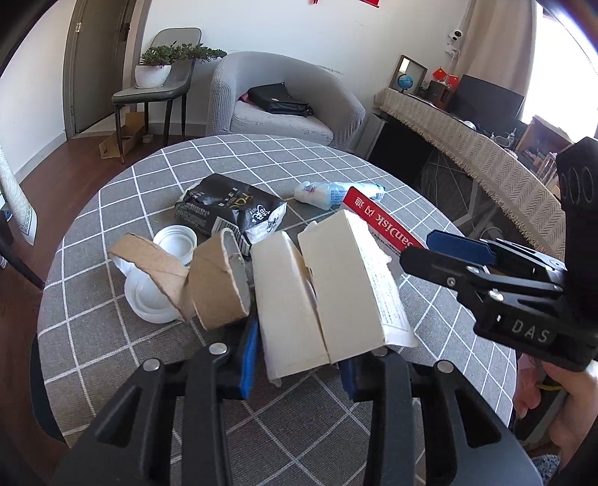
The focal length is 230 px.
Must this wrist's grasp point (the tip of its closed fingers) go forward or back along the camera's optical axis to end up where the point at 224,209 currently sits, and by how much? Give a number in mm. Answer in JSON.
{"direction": "forward", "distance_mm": 22}

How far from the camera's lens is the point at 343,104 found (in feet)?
3.047

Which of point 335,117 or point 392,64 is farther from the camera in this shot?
point 392,64

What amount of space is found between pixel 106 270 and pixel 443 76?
2.005 meters

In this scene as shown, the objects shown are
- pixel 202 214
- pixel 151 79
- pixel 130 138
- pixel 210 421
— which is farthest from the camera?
pixel 130 138

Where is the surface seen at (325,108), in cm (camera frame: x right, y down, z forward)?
(14.8, -72.1, 102.9)

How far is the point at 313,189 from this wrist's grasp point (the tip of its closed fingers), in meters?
0.104

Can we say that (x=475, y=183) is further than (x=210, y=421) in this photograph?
Yes

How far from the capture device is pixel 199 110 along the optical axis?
1258 millimetres

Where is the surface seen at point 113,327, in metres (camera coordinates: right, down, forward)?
(-0.104, 0.045, 0.093)

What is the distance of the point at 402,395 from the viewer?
0.052 metres

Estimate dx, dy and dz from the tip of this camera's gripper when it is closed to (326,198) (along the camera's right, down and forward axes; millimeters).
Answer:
(24, -74, 48)

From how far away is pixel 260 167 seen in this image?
248mm

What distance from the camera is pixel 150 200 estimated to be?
0.166 meters

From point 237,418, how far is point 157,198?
0.585ft

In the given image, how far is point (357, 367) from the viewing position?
7.3 cm

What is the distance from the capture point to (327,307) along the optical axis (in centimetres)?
9.4

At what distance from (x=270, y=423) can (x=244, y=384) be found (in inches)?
1.84

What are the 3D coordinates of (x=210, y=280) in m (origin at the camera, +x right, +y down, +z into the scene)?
(-0.039, 0.015, 0.098)

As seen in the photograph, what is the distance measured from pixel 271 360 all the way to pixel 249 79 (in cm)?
140.6

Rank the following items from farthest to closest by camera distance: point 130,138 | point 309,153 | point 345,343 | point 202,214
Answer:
point 130,138 > point 309,153 > point 202,214 > point 345,343

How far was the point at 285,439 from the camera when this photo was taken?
0.275 ft

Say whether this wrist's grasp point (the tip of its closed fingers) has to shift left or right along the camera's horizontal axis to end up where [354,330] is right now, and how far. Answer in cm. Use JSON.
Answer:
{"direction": "right", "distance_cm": 2.2}

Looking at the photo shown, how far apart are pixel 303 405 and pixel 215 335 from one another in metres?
0.060

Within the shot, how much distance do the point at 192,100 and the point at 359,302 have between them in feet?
5.446

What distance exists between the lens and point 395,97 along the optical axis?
114.6 centimetres

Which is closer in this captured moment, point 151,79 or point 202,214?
point 202,214
